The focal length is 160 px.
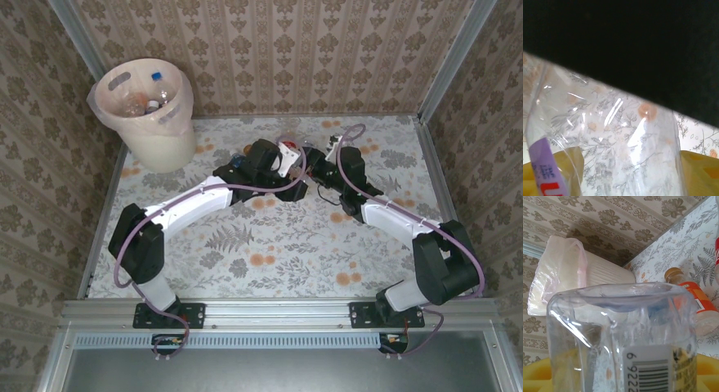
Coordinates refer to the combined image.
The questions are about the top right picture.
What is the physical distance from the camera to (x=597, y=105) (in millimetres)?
282

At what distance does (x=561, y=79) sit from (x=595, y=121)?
96 mm

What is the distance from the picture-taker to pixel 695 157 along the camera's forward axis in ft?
0.258

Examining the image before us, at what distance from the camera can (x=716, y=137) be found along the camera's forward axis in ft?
1.082

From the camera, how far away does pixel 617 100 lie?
0.974 ft

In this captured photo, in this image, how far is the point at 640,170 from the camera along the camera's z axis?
263mm

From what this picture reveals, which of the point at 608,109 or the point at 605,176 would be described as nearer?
the point at 605,176

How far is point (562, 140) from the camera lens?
0.246m

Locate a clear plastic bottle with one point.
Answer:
[617, 135]

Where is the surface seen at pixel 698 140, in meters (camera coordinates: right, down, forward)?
(0.157, 0.087, 0.315)

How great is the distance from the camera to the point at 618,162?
0.850 feet

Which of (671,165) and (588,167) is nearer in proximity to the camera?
(588,167)

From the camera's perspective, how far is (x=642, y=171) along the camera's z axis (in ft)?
0.865

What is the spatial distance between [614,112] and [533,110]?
13.1 cm

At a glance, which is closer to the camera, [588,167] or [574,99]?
[588,167]

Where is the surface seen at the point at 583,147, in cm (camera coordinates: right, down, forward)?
(-5.8, 7.8, 25.3)

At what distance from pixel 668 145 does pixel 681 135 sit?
0.123 ft

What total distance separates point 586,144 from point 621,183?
83 mm
